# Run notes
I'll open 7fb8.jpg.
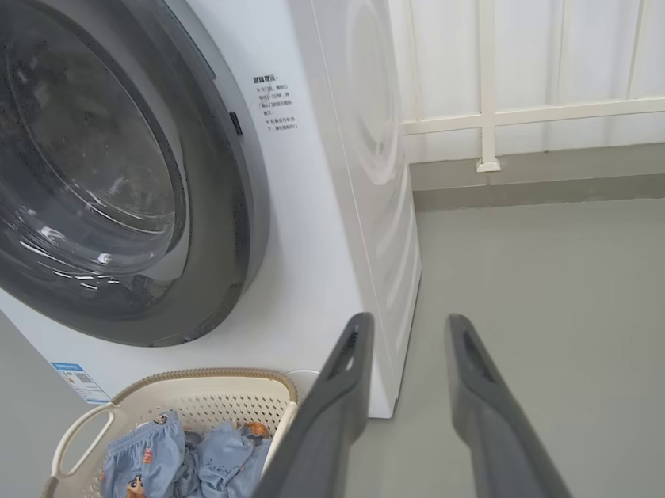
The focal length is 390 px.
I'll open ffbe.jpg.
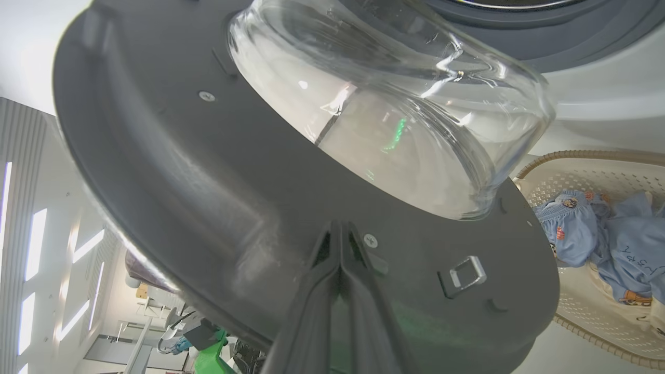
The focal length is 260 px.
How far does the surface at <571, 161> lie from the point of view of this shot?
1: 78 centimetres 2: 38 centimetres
2
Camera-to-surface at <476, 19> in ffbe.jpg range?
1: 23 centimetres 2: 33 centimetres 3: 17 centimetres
2
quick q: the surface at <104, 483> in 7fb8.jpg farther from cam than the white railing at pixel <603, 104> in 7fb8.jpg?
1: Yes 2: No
2
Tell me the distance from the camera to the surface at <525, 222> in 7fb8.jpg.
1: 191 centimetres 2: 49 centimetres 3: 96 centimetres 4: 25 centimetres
3
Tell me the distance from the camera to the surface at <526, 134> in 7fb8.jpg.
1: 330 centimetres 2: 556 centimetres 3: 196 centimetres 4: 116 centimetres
4
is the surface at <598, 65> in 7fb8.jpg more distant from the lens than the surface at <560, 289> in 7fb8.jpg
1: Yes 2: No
1
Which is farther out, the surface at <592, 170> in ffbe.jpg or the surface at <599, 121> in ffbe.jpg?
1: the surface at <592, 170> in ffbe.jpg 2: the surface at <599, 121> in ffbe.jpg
1
